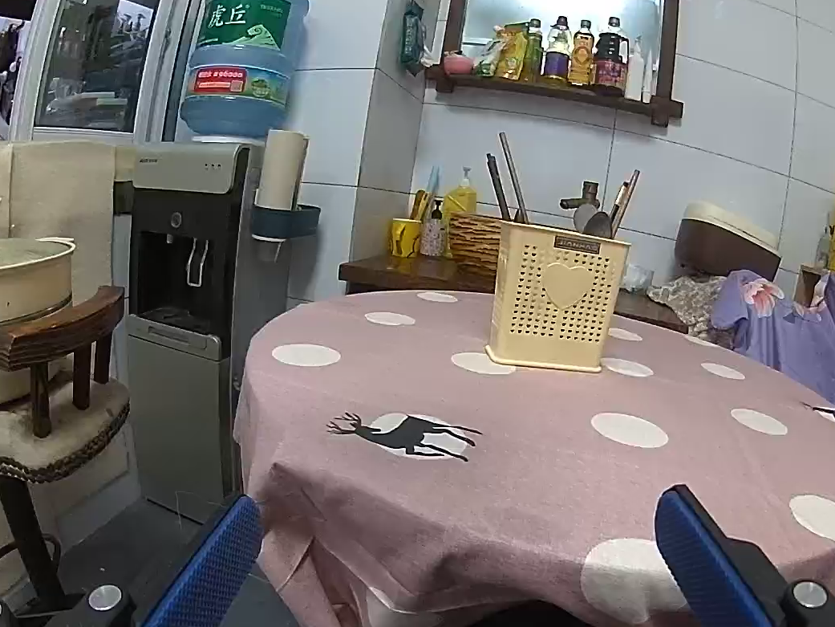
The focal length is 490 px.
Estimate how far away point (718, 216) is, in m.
1.120
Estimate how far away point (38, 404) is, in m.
0.388
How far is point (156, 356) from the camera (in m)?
0.996
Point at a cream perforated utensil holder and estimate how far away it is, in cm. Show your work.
Location: (557, 278)
Edges: (495, 291), (614, 305)
Size in pixels = √((614 − 495)² + (305 − 291)²) = 120 px
Actual size ≈ 13.6 cm
Depth = focal length × actual size / size in pixels = 490 × 13.6 / 120 = 55.5 cm
